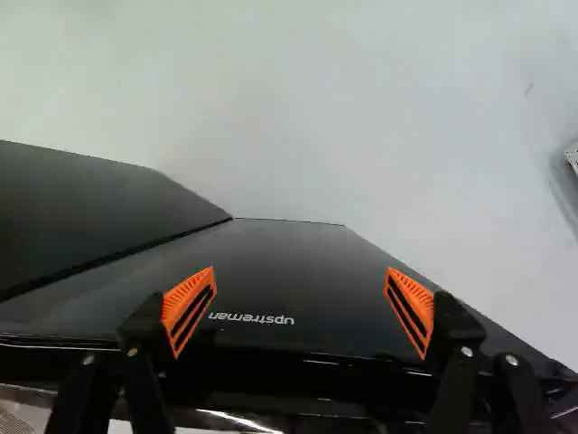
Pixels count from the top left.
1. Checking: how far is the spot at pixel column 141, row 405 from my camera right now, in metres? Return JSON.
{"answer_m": 0.082}
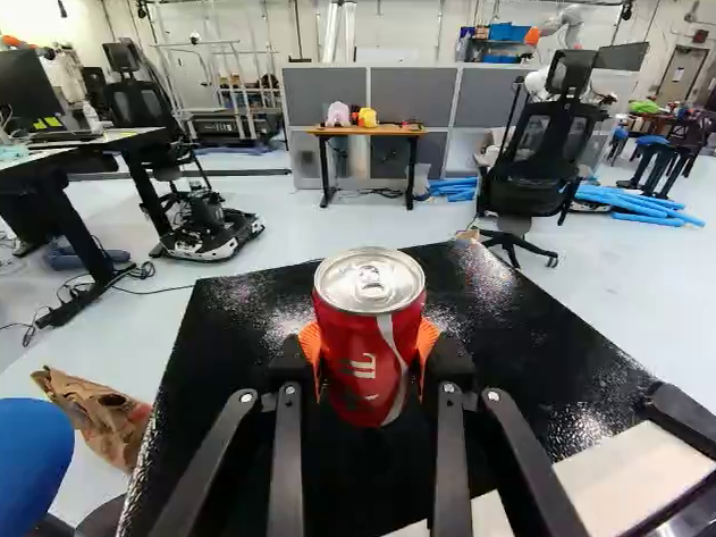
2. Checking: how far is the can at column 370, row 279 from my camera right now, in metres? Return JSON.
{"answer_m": 0.134}
